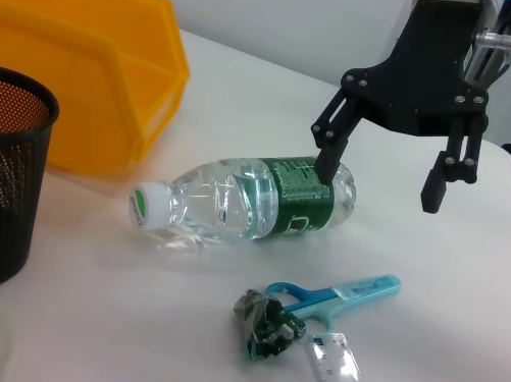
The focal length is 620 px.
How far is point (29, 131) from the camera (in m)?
0.313
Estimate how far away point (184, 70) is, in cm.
55.2
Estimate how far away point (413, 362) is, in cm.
40.7
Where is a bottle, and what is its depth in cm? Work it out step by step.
Location: (245, 199)
Opposite edges: (241, 158), (243, 238)
Apparent size = sqrt((243 - 241)^2 + (238 - 158)^2) = 80 px
True size: about 5.9 cm
Distance = focal length * true size / apparent size = 620 * 5.9 / 80 = 45.7 cm
